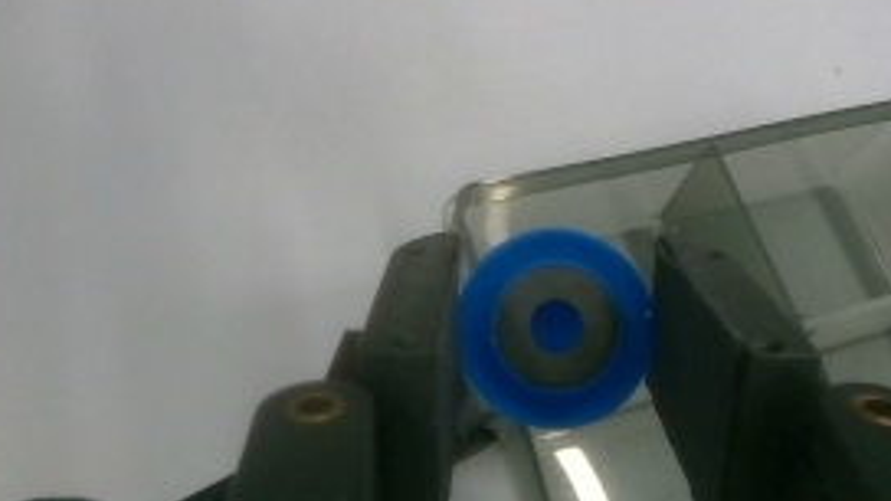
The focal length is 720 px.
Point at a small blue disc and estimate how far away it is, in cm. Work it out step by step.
Pixel: (535, 404)
Edge pixels: (555, 230), (555, 427)
Apparent size = 427 - 230 = 197 px
Physical size ≈ 2.4 cm
Distance = focal length · physical size / apparent size = 720 · 2.4 / 197 = 8.8 cm
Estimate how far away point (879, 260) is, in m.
0.208
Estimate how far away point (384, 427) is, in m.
0.072
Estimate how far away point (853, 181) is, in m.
0.215
